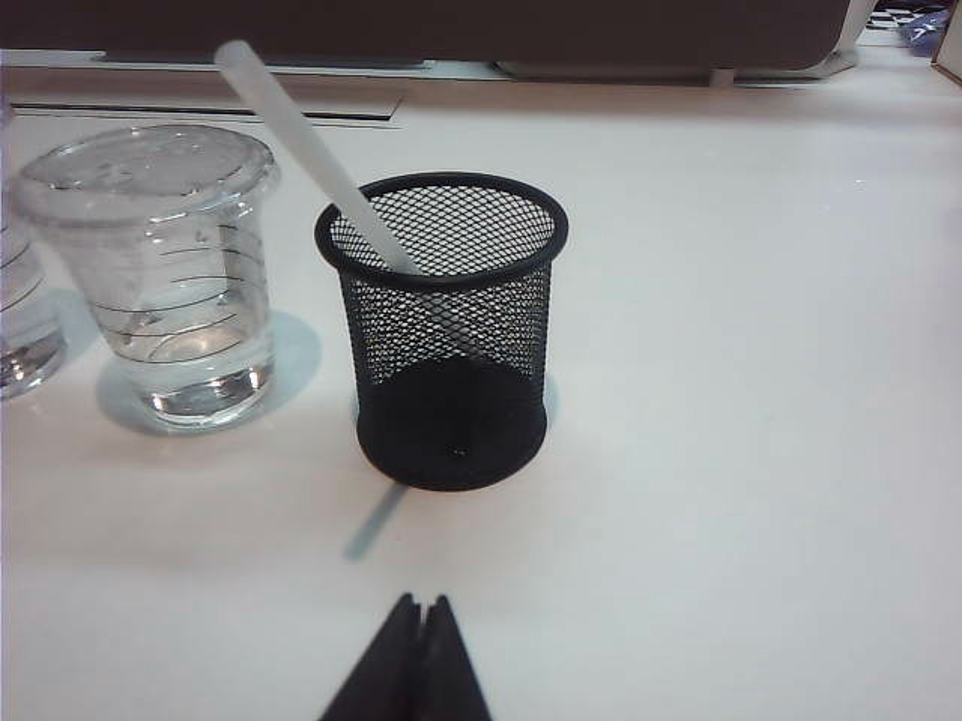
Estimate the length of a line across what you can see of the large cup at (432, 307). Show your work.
Real span ≈ 12.6 cm
Opposite edges: (413, 485), (447, 173)
Span in pixels = √((447 - 413)² + (485 - 173)²) = 314 px
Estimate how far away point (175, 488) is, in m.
0.273
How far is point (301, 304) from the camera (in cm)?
38.0
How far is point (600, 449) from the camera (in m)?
0.291
